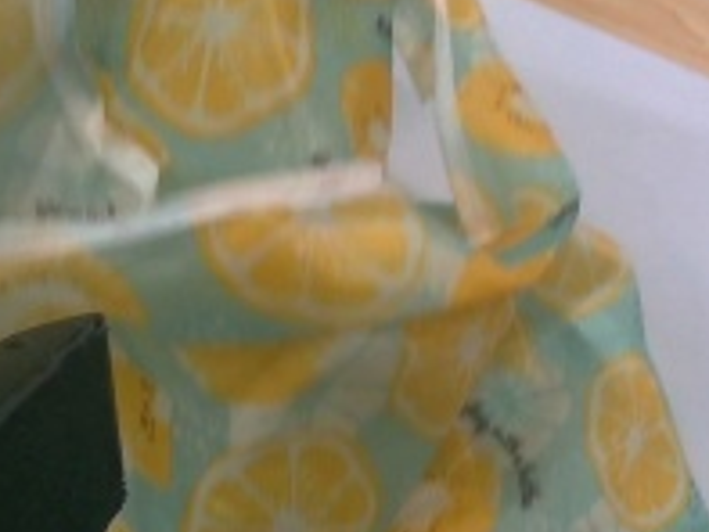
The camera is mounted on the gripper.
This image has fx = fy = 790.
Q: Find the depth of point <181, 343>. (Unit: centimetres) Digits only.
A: 18.4
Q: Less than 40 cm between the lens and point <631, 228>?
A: Yes
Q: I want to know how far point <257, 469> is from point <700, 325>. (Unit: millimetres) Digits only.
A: 182
